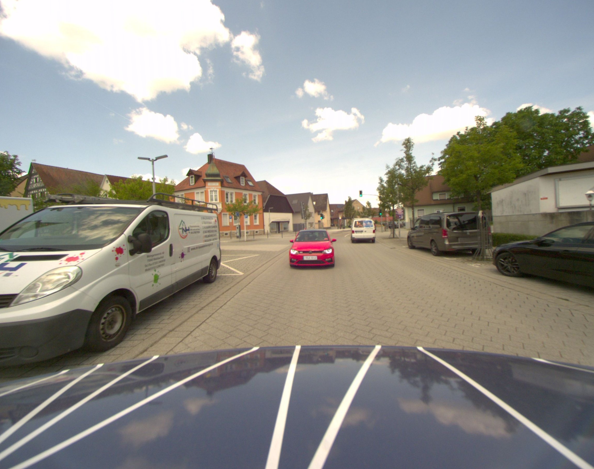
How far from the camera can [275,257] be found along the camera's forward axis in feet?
40.2

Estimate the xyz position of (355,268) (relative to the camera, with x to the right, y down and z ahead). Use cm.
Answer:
(224, 129, 914)

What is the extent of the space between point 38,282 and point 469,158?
1075 cm

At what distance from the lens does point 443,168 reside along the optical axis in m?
8.56

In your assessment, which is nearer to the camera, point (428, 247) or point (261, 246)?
point (428, 247)

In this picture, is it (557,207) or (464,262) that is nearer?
(464,262)

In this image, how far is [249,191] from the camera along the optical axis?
39.3 m

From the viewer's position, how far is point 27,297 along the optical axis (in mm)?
2439

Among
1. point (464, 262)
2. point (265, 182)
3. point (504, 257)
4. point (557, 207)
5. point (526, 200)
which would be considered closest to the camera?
point (504, 257)

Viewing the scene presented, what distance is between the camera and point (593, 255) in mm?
4364

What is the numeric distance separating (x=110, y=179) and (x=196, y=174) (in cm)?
2035

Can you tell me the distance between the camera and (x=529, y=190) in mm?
10910

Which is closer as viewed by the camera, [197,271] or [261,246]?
[197,271]

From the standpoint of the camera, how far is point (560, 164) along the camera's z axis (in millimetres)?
25803

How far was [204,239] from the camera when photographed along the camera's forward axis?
5.97 m

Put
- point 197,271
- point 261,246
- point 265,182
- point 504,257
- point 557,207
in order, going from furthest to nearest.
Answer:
point 265,182, point 261,246, point 557,207, point 504,257, point 197,271

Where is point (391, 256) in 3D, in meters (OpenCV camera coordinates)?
(4.89, 1.11, 12.33)

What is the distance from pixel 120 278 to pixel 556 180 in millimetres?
15310

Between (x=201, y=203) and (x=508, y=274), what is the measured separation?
35266 mm

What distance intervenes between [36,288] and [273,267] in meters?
7.35

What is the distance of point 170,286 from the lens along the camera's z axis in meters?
4.39

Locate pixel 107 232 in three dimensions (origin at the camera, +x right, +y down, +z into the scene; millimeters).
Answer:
(-3469, -42, 4356)

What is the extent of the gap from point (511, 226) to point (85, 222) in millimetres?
16639
